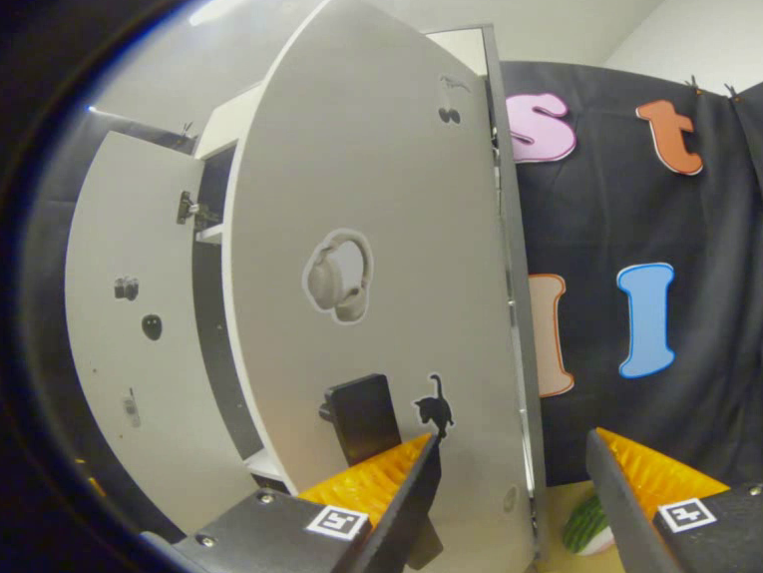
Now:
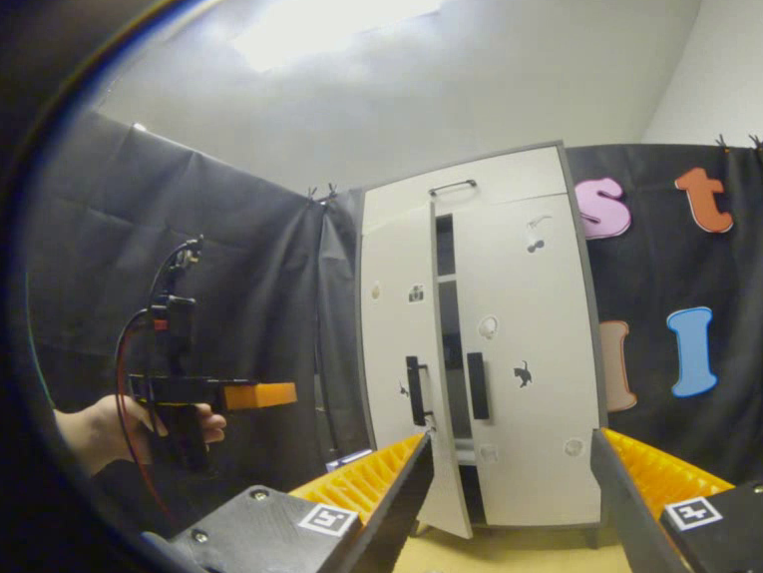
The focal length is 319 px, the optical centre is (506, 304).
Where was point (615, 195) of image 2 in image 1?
[557, 113]
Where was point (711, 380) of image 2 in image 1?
[668, 358]
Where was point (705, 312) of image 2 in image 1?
[665, 270]
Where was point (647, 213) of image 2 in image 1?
[598, 138]
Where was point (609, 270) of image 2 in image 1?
[544, 205]
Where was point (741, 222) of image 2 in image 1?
[712, 168]
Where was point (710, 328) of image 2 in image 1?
[670, 291]
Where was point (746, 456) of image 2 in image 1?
[704, 448]
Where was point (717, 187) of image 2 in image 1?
[686, 124]
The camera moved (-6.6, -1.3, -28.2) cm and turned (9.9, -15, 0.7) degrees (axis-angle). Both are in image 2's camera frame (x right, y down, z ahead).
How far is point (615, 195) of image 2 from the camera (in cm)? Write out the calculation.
In image 1: (557, 113)
Lens distortion: too large to triangulate
Depth ≈ 98.8 cm
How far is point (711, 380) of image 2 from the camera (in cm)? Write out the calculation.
In image 1: (668, 358)
Lens distortion: too large to triangulate
Depth ≈ 86.5 cm
